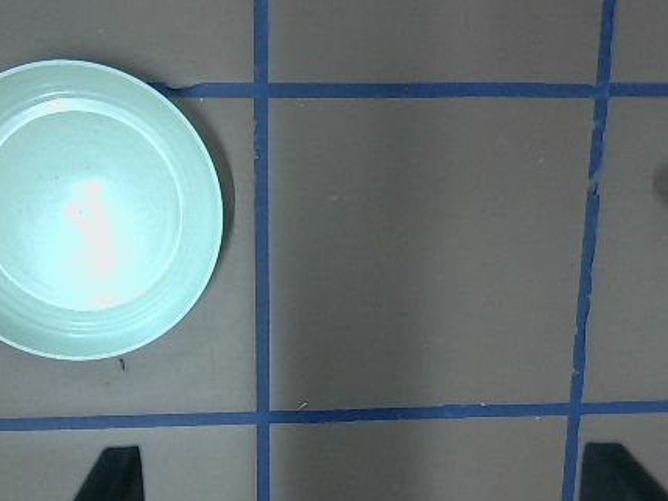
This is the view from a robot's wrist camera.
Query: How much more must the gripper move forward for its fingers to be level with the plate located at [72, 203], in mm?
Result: Approximately 342mm.
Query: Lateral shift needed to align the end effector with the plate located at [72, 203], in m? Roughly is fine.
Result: Left: 0.18m.
